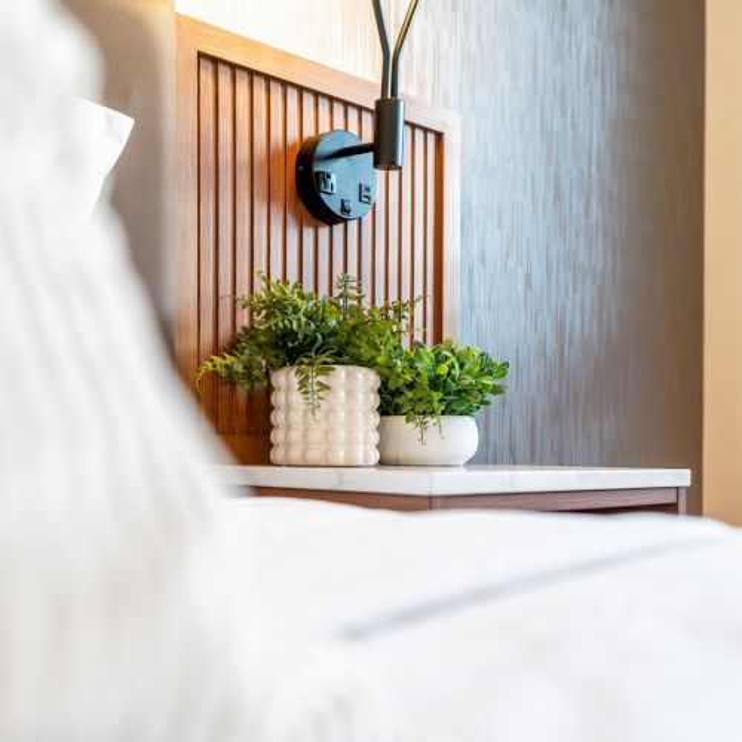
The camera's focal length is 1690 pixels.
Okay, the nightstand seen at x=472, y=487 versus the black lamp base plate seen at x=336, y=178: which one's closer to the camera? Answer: The nightstand.
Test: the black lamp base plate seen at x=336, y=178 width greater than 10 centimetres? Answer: Yes.
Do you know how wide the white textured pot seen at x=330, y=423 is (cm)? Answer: 14 centimetres.
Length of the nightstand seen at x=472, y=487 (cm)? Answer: 60 centimetres.
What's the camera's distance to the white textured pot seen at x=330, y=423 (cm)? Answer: 224 centimetres.
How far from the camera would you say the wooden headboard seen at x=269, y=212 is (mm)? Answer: 2526 millimetres.
